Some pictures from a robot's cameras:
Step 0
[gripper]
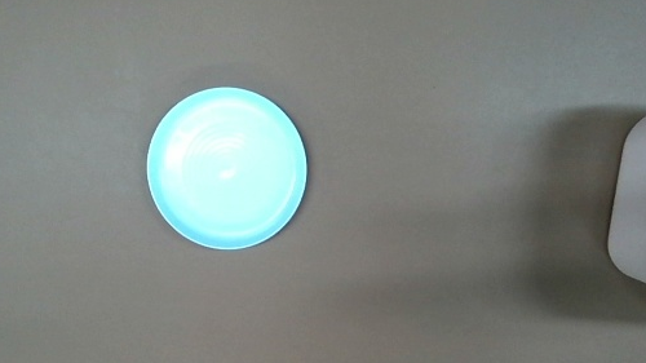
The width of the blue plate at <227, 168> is 187 mm.
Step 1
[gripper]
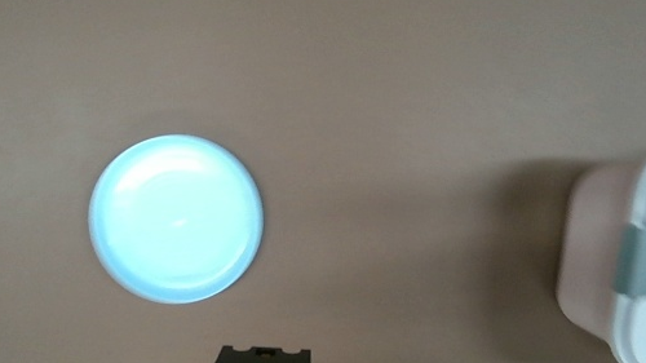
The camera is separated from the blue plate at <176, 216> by 568 mm.
